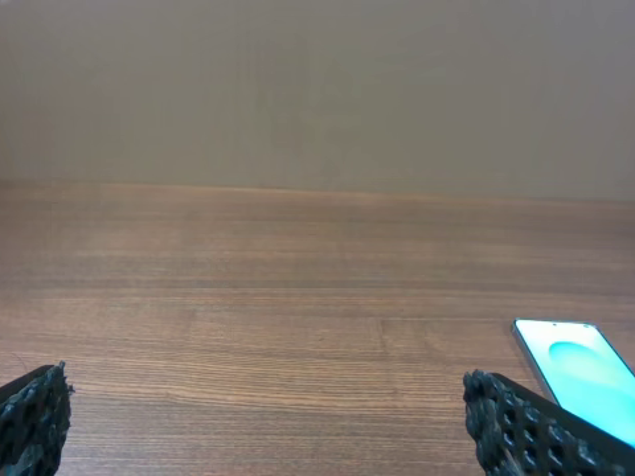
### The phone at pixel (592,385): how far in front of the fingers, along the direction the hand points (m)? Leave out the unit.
0.163

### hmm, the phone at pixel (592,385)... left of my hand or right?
right

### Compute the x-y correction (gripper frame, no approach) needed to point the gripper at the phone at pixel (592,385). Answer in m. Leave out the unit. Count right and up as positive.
0.232, -0.162

